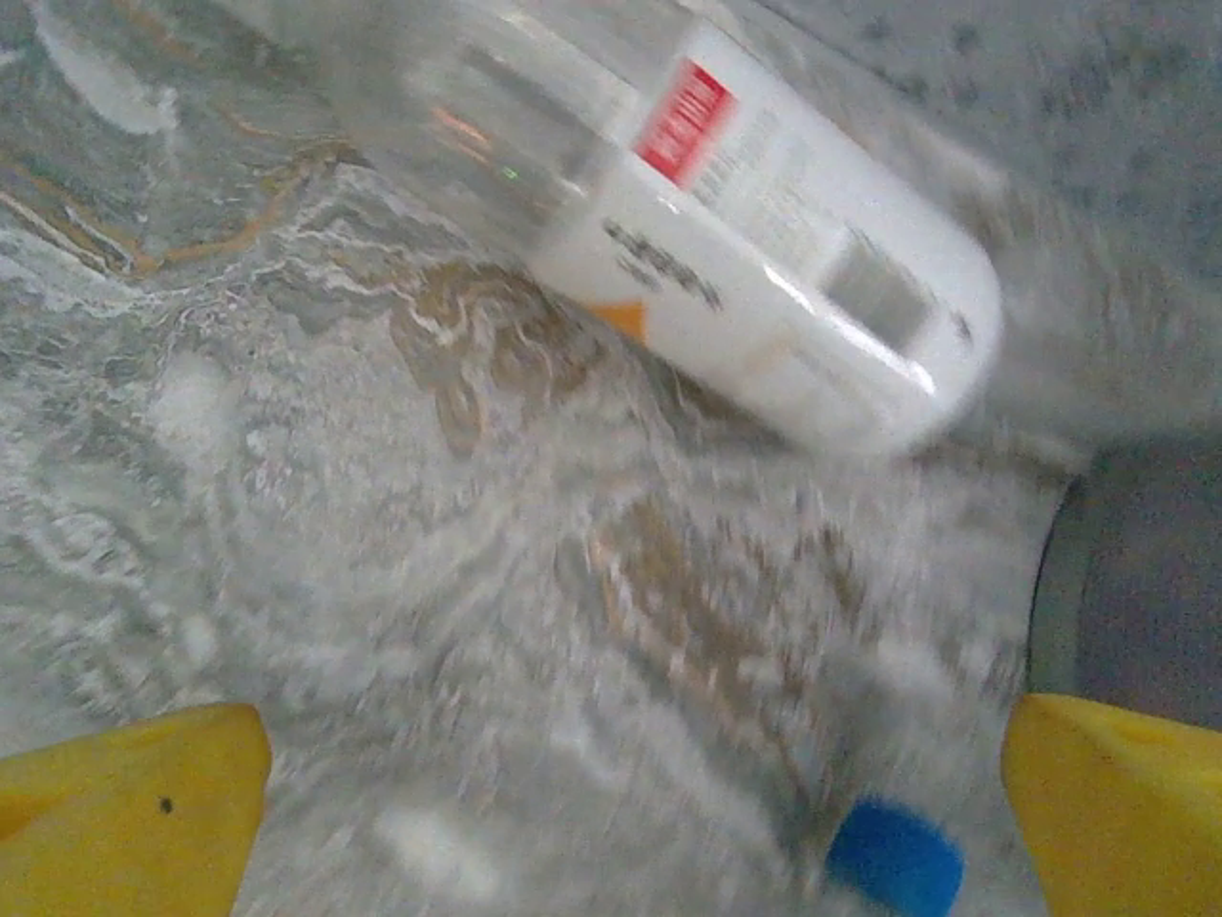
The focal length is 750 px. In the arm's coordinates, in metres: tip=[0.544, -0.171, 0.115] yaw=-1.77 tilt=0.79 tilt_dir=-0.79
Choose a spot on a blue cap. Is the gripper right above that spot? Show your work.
Blue cap: pixel (888, 851)
Spot straight below the gripper: (436, 678)
Offset right in the image ≈ 0.106 m
Offset up in the image ≈ -0.043 m
Image right, in the arm's axes = (cos(yaw), sin(yaw)) = (cos(-1.77), sin(-1.77)) = (-0.198, -0.980)
Image up, in the arm's axes = (-sin(yaw), cos(yaw)) = (0.980, -0.198)
Move = offset right × image right + offset up × image up = 0.106 × (-0.198, -0.980) + (-0.043) × (0.980, -0.198) = (-0.063, -0.095) m
Goal = tip + move = (0.544, -0.171) + (-0.063, -0.095) = (0.481, -0.266) m
Length of the move = √((-0.063)² + (-0.095)²) = 0.114 m
Lined up (within 0.02 m)? 0.114 ≥ 0.02, so no
